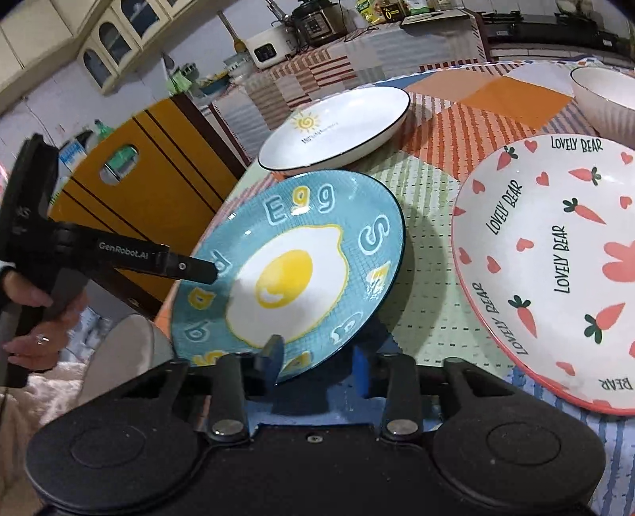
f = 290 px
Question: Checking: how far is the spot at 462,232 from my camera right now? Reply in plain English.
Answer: Depth: 14.8 cm.

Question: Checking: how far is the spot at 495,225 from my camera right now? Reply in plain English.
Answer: Depth: 15.8 cm.

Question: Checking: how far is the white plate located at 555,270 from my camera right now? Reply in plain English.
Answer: Depth: 12.8 cm.

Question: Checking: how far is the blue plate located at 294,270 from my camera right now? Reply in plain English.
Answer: Depth: 23.4 cm.

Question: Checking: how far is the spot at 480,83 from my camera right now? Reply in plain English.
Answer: Depth: 30.1 cm.

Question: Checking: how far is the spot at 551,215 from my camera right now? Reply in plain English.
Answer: Depth: 14.5 cm.

